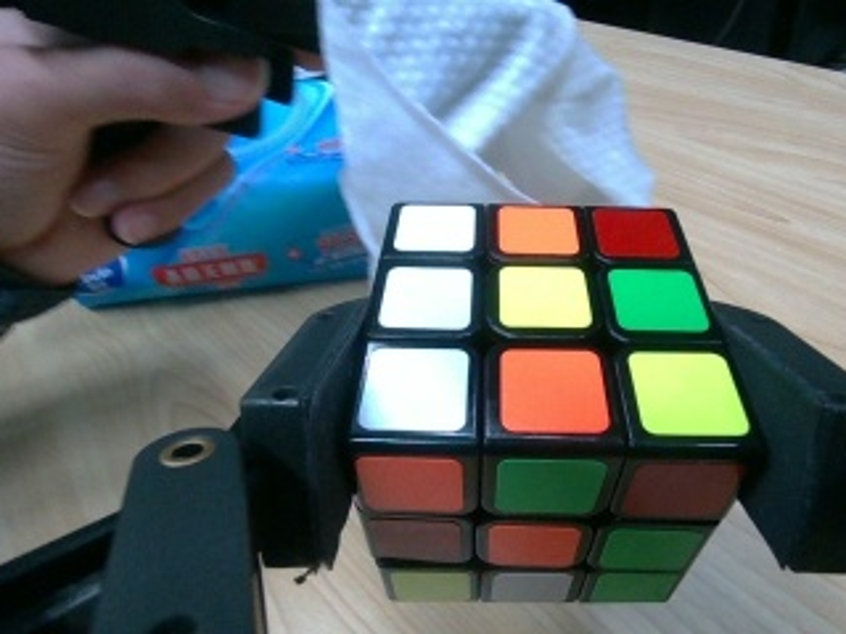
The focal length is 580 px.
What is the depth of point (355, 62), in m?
0.134
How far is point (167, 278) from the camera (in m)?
0.292
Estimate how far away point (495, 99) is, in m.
0.152
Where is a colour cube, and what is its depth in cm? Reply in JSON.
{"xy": [559, 442], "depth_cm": 6.8}
